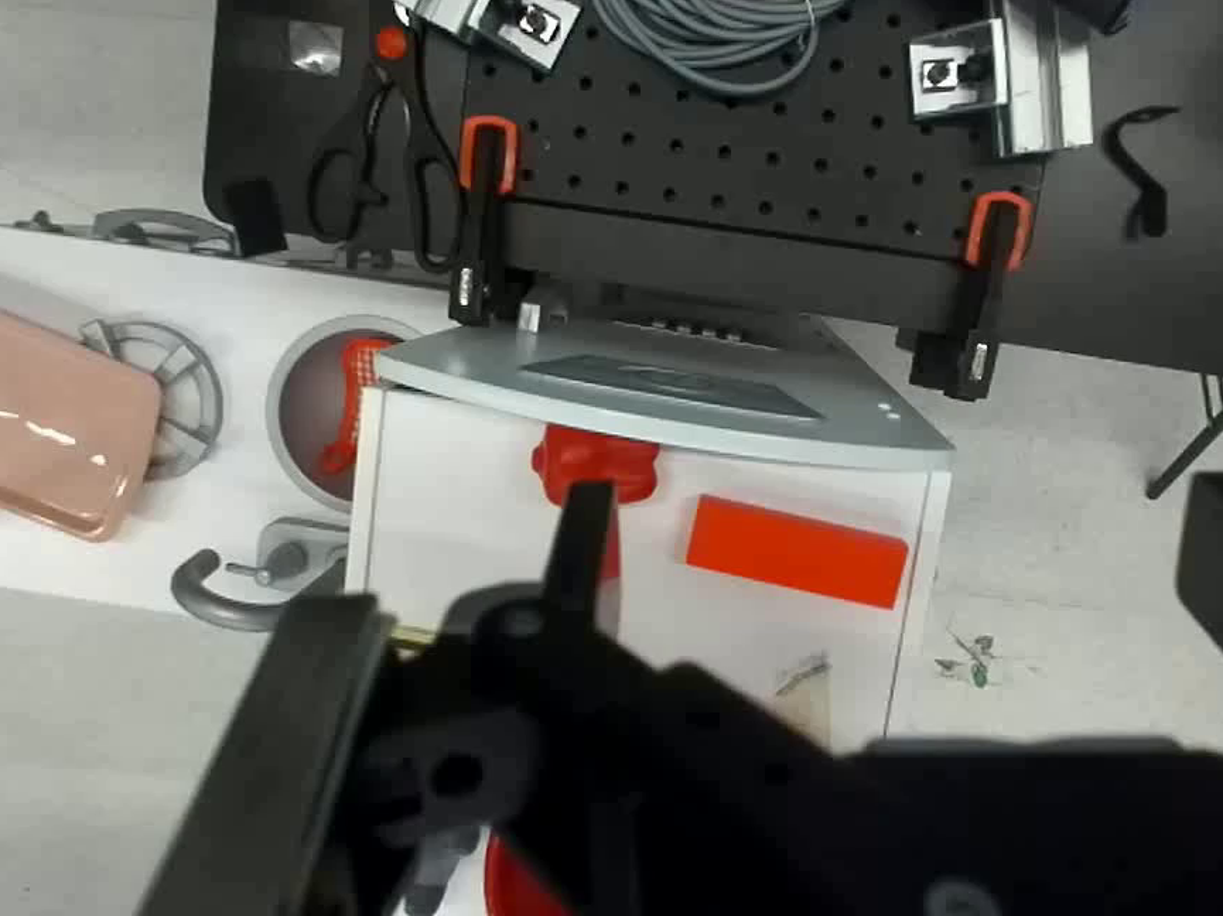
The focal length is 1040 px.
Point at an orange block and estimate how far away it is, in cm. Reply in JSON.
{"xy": [799, 552], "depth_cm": 43.8}
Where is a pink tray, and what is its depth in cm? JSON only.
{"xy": [13, 416], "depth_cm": 81.5}
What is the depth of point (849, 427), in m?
0.447
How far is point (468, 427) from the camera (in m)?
0.451
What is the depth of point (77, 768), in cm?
136.0
